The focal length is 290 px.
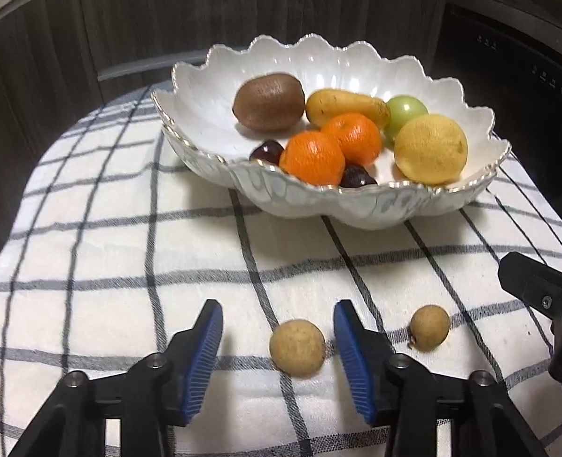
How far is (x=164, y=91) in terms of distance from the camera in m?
0.188

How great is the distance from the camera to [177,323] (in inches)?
5.53

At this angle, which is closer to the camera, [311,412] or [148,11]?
[311,412]

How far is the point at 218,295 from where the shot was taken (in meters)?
0.154

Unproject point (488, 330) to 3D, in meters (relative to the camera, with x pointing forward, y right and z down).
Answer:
(0.138, 0.130, 0.063)

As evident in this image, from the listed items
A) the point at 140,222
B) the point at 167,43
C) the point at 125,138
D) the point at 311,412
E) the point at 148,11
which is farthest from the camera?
the point at 167,43

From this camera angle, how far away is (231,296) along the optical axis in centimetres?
15.4

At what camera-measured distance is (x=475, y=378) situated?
0.062 meters

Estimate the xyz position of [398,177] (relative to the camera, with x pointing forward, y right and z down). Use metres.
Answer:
(0.217, 0.095, -0.042)

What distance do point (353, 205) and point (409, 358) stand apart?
0.246ft

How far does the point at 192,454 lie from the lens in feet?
0.312

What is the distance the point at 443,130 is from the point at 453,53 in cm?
67.2

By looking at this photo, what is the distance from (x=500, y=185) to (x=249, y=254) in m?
0.262

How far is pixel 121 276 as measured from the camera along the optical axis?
157 millimetres

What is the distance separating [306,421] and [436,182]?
17.3 centimetres

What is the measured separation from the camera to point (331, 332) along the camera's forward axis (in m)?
0.142

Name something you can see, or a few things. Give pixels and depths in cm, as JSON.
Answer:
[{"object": "white scalloped bowl", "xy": [328, 50], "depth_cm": 29.5}, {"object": "lemon", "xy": [430, 149], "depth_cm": 17.1}, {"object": "kiwi", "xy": [268, 102], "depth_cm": 21.6}]
